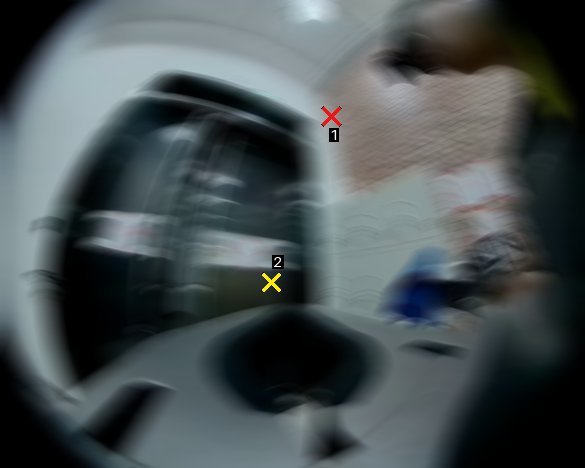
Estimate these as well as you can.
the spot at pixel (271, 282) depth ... 109 cm.
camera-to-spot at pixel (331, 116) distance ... 191 cm.
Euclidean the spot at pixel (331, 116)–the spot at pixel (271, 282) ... 270 cm.
